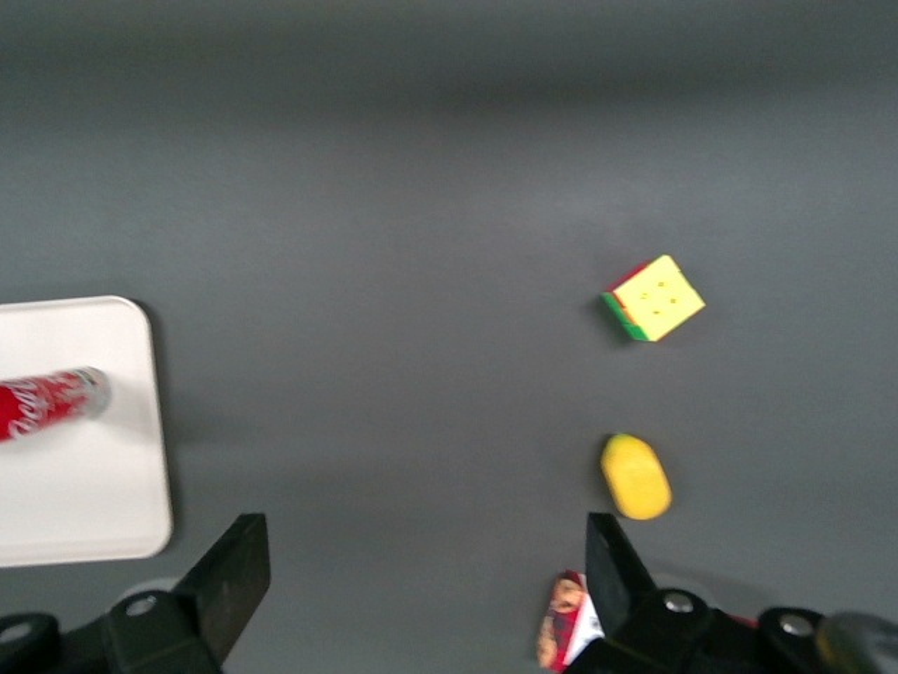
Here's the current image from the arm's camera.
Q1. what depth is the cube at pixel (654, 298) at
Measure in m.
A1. Estimated at 0.448 m.

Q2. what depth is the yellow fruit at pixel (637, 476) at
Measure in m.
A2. Estimated at 0.451 m.

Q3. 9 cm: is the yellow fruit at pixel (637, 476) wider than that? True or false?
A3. False.

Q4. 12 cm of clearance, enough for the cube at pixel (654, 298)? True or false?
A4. True.

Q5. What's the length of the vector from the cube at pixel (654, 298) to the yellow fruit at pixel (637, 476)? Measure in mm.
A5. ~150 mm

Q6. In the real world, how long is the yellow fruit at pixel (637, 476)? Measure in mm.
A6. 75 mm end to end.

